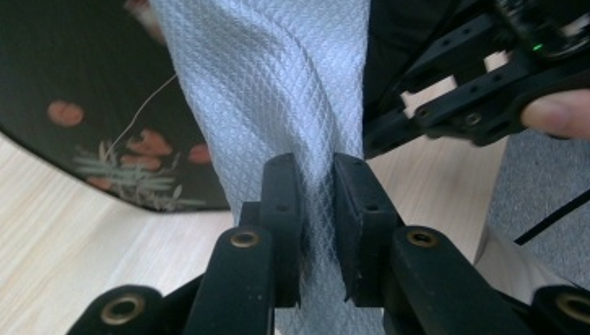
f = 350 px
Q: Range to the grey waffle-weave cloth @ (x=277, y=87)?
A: The distance between the lens and the grey waffle-weave cloth @ (x=277, y=87) is 9.1 centimetres.
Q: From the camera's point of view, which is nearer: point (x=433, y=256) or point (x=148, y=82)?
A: Between point (x=433, y=256) and point (x=148, y=82), the one that comes first in depth is point (x=433, y=256).
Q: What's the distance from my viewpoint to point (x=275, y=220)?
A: As far as I can tell, point (x=275, y=220) is 7.1 centimetres from the camera.
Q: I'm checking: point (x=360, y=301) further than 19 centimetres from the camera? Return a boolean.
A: false
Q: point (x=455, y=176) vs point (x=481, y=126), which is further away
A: As for point (x=455, y=176) and point (x=481, y=126), the farther away is point (x=455, y=176).
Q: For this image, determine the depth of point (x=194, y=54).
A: In camera coordinates, point (x=194, y=54) has a depth of 9.4 centimetres.
